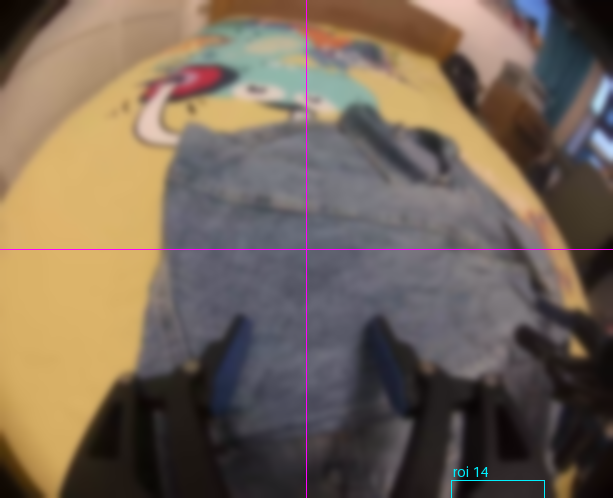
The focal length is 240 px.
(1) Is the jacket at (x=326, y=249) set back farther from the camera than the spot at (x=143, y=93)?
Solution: no
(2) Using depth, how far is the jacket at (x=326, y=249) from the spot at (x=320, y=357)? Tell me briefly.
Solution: roughly 68 mm
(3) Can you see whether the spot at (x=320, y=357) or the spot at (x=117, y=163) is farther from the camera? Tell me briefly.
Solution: The spot at (x=117, y=163), by depth.
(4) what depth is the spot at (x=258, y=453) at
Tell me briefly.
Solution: Roughly 88 mm.
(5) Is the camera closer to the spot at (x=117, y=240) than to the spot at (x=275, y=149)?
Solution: yes
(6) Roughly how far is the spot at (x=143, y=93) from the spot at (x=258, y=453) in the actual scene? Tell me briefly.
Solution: Roughly 526 mm.
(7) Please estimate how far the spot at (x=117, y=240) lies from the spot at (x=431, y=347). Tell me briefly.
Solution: About 237 mm.
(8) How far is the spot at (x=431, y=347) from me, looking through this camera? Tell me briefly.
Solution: Close to 133 mm.
